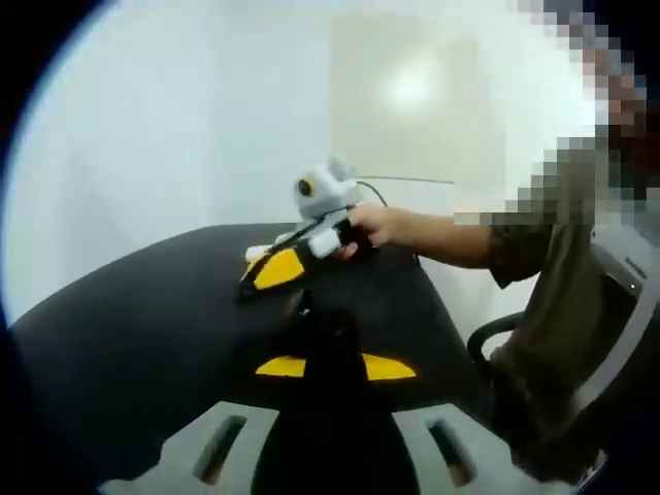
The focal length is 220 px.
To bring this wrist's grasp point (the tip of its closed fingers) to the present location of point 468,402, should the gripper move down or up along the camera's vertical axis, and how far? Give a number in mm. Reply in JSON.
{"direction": "down", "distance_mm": 39}

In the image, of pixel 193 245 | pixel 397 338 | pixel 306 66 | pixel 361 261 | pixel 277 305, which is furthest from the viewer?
pixel 306 66

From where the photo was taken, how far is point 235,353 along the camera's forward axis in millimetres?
138

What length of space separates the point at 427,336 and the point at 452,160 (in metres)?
0.690

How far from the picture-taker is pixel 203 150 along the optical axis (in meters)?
0.659

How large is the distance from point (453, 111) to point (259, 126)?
698 mm

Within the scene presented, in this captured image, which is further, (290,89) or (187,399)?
(290,89)

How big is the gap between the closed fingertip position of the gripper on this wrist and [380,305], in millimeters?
90

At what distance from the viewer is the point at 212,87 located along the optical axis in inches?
23.02

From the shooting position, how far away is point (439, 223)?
1.004 feet

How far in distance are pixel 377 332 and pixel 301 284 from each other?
4.95 inches

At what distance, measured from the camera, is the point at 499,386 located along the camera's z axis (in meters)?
0.220

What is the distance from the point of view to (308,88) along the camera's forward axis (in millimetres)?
608

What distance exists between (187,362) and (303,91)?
2.695 feet

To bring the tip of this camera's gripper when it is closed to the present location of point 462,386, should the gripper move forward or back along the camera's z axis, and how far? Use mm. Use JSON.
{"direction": "back", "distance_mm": 21}

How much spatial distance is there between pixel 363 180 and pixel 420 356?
639mm

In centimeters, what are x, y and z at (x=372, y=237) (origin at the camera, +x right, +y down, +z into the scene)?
(5.1, -2.3, 31.4)

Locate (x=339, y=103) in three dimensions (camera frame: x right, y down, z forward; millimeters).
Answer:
(8, -510, 617)

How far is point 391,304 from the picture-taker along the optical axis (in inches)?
8.07

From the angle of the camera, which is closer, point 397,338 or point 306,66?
point 397,338

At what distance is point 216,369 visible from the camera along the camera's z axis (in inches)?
4.66

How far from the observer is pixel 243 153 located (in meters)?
0.700

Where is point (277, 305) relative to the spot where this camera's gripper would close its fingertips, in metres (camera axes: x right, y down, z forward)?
(-0.057, 0.002, 0.085)

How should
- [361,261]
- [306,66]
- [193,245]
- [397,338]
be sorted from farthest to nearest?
[306,66]
[193,245]
[361,261]
[397,338]

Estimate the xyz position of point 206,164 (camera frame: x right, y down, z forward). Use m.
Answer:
(-0.515, -0.352, 0.699)

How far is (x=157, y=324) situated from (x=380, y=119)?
767 mm
